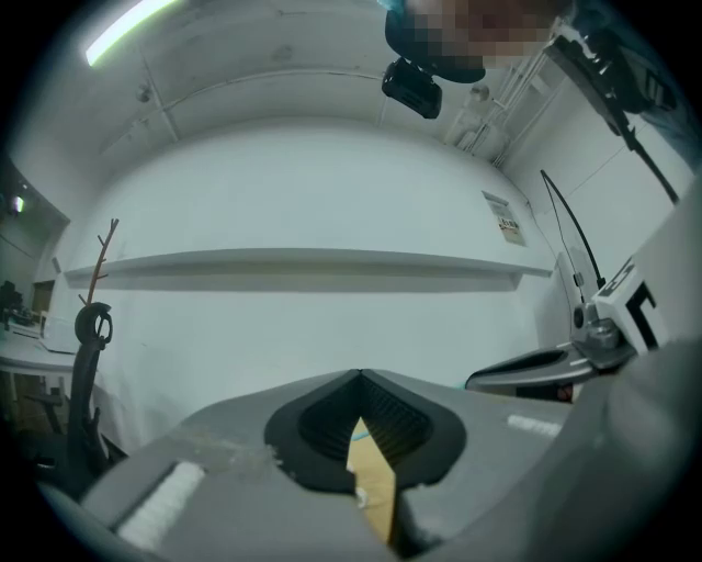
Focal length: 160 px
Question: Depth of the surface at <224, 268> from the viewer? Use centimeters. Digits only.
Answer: 74.5

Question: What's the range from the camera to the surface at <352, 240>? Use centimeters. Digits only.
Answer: 72.5

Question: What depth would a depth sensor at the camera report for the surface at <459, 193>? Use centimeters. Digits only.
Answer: 103.0

